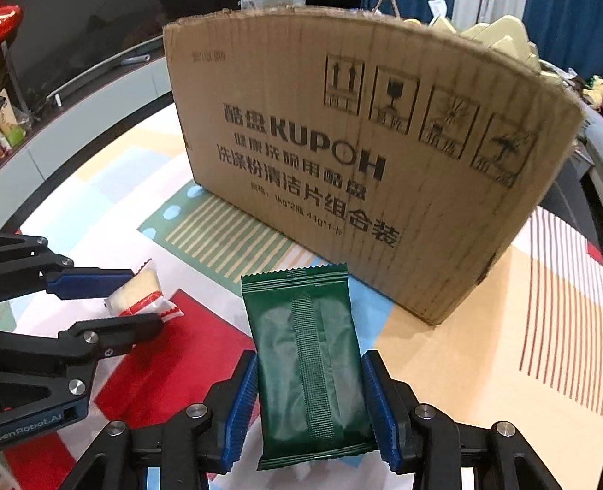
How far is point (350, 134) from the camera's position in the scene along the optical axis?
11.4 cm

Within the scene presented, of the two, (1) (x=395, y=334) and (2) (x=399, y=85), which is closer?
(2) (x=399, y=85)

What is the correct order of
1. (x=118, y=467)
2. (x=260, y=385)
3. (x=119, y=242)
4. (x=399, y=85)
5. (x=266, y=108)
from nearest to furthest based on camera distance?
(x=118, y=467) < (x=399, y=85) < (x=260, y=385) < (x=266, y=108) < (x=119, y=242)

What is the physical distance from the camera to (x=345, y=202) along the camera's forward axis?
14.3 centimetres

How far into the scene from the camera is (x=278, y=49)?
0.104 metres

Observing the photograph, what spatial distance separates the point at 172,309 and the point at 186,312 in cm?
3.5

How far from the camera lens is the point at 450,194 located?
10.0 centimetres

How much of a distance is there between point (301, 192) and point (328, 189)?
21 millimetres

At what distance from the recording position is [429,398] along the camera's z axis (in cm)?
13.6

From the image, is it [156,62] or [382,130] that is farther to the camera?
[156,62]

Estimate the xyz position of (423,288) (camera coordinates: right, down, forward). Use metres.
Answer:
(0.067, 0.023, 0.144)

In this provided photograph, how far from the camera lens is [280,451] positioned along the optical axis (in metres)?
0.090

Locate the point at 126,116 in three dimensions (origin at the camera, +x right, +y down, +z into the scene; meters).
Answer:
(-0.791, -0.610, 1.025)

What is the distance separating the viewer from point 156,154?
308mm

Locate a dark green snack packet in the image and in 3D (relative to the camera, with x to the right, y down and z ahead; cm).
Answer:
(307, 359), at (0.2, 4.7, 11.0)

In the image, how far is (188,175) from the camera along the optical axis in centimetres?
27.1

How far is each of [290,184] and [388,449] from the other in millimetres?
140

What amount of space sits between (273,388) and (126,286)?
0.346ft
